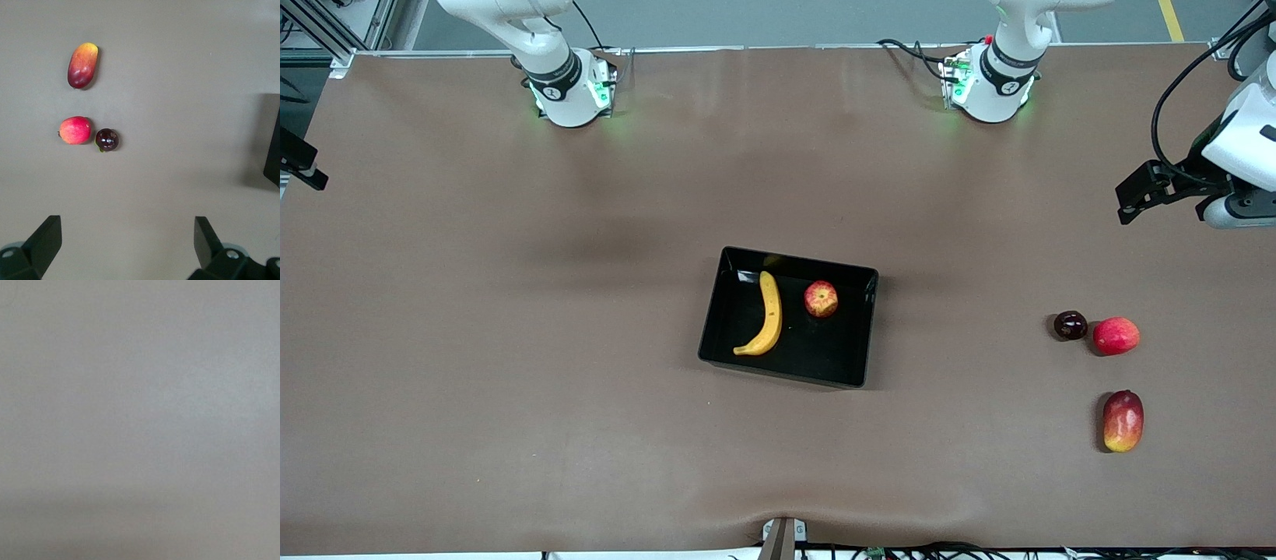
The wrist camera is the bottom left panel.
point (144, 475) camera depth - 65 cm
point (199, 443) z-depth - 65 cm
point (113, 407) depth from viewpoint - 66 cm
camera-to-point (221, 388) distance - 65 cm
